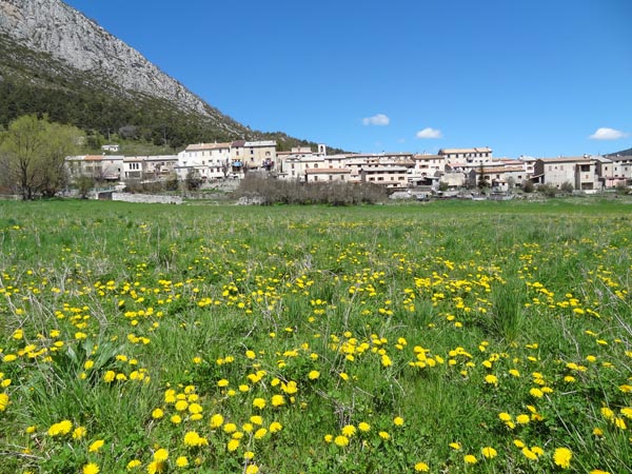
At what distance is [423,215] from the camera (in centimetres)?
3269

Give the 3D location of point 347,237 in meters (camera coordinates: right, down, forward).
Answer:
(1.00, 0.02, 10.79)

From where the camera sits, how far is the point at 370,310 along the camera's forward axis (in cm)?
473

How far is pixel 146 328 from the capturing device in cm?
396

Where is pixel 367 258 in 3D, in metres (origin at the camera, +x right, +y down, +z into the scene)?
(1.22, 0.52, 8.01)

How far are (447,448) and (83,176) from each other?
273 feet

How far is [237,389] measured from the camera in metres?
2.93

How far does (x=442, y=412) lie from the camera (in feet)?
8.61

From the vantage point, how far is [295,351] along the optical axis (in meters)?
3.21

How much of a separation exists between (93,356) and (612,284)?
7.35m

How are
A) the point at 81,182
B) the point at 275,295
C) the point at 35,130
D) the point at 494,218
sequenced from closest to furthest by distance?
the point at 275,295
the point at 494,218
the point at 35,130
the point at 81,182

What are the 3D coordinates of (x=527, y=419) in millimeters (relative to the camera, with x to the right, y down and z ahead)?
(1452, 1257, 2309)

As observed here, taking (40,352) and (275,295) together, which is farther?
(275,295)

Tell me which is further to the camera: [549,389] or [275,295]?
[275,295]

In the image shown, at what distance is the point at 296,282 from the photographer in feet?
19.7

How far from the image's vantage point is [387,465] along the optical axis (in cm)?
213

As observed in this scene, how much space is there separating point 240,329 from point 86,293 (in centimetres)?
269

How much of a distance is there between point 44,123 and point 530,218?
70.7 metres

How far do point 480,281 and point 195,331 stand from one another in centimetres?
481

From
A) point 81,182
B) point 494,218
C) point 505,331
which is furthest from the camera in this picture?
point 81,182

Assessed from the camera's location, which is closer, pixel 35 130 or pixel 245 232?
pixel 245 232

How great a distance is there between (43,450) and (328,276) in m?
4.90

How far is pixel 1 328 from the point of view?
3881 mm
